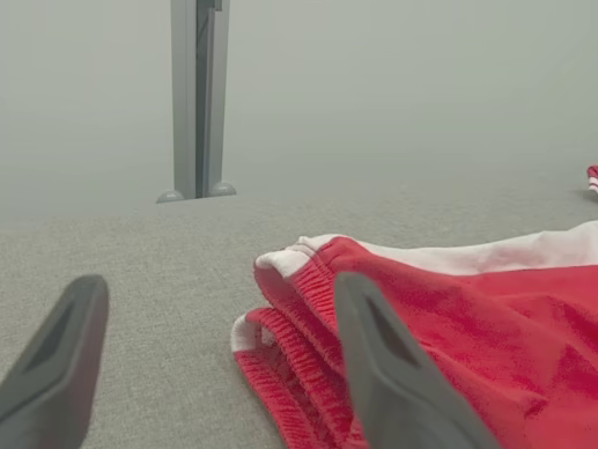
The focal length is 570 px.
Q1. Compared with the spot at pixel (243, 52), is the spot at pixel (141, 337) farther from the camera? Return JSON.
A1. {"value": false}

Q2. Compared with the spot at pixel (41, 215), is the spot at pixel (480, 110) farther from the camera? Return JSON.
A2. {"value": true}

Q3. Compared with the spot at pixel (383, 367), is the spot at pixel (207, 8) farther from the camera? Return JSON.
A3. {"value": true}

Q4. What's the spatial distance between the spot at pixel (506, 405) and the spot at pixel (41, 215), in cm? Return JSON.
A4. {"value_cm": 63.2}

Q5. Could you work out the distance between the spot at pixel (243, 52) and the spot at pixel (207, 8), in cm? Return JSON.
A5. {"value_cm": 6.9}

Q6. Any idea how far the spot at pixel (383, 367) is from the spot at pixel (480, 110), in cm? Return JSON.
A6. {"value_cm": 88.2}

